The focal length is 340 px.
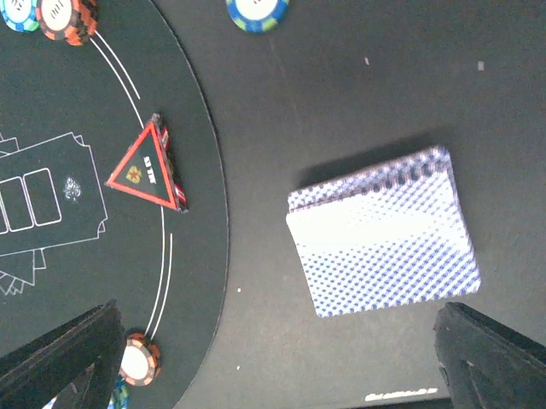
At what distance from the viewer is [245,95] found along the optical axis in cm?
21.0

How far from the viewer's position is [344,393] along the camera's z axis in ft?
0.71

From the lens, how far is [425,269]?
0.17 m

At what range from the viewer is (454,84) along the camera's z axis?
0.564 feet

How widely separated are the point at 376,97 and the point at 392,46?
0.03 meters

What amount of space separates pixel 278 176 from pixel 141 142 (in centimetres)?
9.8

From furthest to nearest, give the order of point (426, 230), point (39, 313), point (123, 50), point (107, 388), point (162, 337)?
1. point (39, 313)
2. point (162, 337)
3. point (123, 50)
4. point (426, 230)
5. point (107, 388)

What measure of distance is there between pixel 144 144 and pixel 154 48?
6.5 centimetres

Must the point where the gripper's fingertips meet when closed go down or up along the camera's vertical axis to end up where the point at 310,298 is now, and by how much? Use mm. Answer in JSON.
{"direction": "down", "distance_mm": 27}

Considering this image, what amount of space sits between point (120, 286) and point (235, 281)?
102mm

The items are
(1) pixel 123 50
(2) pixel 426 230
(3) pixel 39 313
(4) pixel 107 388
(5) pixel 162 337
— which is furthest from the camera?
(3) pixel 39 313

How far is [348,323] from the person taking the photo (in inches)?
8.24

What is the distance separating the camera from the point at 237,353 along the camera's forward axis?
0.789 feet

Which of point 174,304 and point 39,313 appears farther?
point 39,313

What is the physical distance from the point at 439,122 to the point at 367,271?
0.09m

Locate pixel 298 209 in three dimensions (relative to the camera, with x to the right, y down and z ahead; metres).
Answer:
(0.016, 0.002, 0.187)

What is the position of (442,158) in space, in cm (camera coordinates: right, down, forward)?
(8.5, -2.3, 16.3)

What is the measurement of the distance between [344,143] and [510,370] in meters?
0.15

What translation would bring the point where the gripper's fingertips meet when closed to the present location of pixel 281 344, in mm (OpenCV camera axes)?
(5, 62, 132)

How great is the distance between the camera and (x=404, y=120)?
18.2cm

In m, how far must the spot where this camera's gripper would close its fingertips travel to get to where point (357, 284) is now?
0.10

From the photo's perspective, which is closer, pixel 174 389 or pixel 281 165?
pixel 281 165

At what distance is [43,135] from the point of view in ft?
0.89

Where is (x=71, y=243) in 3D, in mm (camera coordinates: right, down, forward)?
(-167, 32, 278)

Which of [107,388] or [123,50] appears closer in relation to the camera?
[107,388]

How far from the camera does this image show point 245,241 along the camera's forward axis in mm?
226

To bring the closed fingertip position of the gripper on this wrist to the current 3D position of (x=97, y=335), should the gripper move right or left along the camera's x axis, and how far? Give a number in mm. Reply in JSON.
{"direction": "left", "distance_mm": 46}
